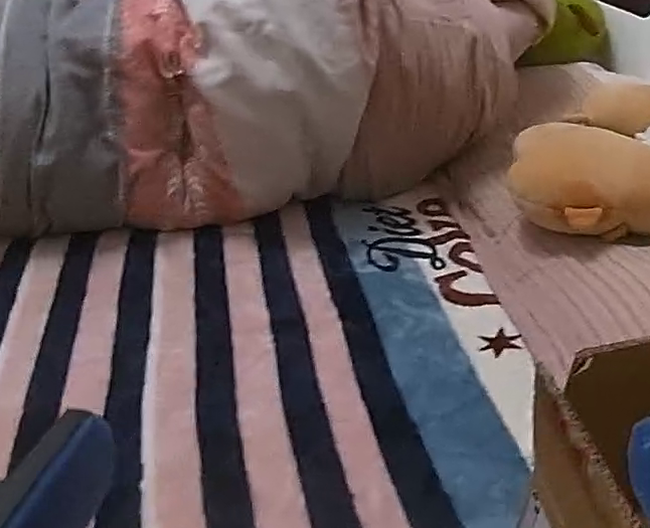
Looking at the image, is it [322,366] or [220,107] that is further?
[220,107]

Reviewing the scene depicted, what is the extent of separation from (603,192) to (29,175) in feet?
1.776

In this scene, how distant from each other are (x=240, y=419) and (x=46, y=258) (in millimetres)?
302

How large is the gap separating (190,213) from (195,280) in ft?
0.286

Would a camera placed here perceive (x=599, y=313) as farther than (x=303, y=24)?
No

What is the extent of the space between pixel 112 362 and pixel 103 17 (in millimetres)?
349

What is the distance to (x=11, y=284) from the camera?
56.0cm

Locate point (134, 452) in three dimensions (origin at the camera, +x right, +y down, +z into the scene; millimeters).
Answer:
(-135, 132, 406)

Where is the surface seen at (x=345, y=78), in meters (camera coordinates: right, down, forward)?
(0.018, -0.176, 0.571)

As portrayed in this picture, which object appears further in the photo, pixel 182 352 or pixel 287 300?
pixel 287 300

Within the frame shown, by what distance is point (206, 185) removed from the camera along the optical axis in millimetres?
631

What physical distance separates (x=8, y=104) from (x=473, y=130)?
0.503 metres

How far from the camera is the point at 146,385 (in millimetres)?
466

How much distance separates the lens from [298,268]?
0.625 meters

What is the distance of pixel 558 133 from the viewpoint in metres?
0.574

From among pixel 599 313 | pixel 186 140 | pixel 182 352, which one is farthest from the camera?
pixel 186 140

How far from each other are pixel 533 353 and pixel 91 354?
0.373 meters

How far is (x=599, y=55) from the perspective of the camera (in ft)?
3.328

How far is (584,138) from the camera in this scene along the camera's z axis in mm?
548

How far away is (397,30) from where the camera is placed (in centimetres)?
58.9

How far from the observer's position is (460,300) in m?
0.582

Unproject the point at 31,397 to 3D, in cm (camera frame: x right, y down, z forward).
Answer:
(-23.1, 10.6, 44.0)

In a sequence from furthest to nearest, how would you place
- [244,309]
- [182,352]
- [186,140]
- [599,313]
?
[186,140] > [244,309] > [182,352] > [599,313]
